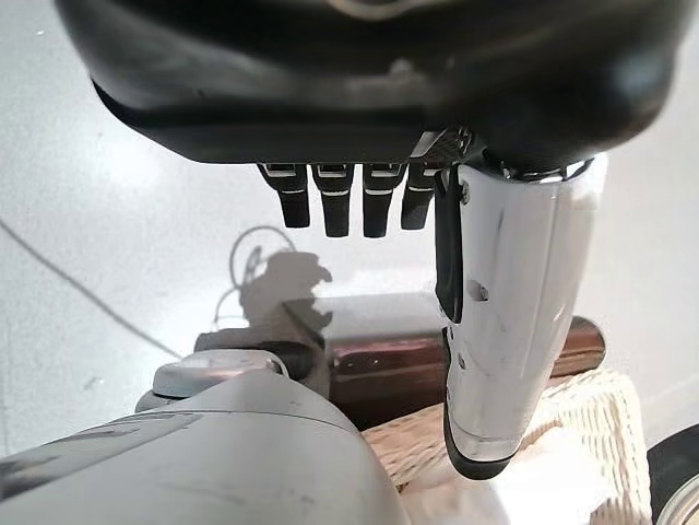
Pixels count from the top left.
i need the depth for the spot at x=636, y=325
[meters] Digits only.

0.494

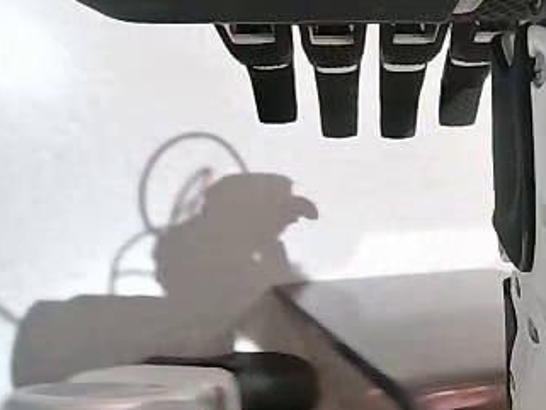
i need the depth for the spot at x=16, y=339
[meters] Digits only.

0.389

